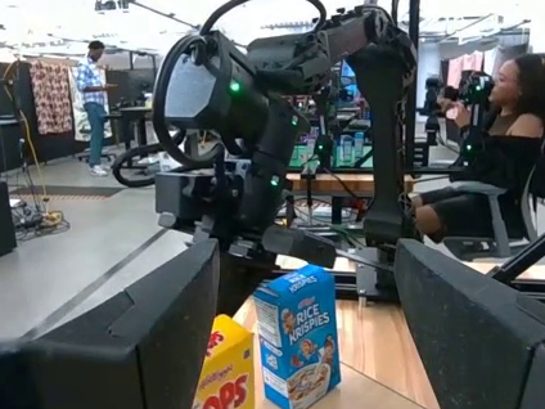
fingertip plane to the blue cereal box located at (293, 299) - 23.5 centimeters.
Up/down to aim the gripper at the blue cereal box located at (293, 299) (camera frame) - Down.
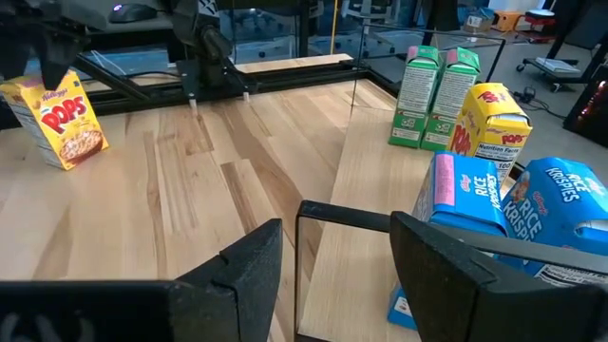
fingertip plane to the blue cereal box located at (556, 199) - 7.4 centimeters.
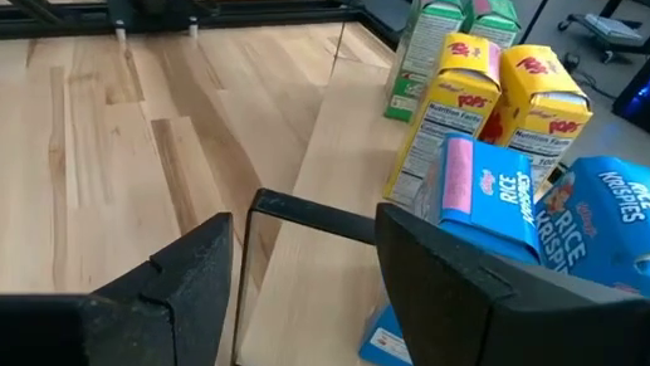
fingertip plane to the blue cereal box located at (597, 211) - 6.9 centimeters.
